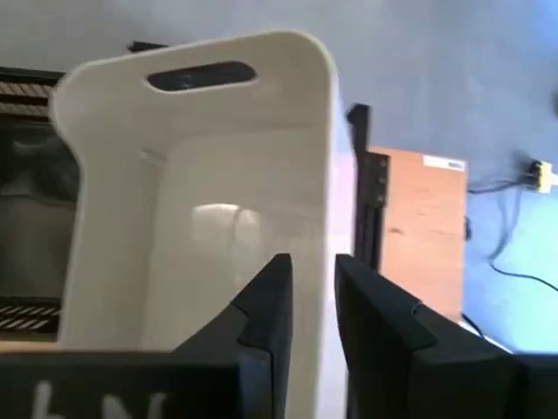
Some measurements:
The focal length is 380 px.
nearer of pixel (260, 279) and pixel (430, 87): pixel (260, 279)
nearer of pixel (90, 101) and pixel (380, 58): pixel (90, 101)
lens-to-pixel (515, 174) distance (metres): 1.52
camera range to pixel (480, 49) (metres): 1.68
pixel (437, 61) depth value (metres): 1.62
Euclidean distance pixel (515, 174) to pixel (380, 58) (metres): 0.71
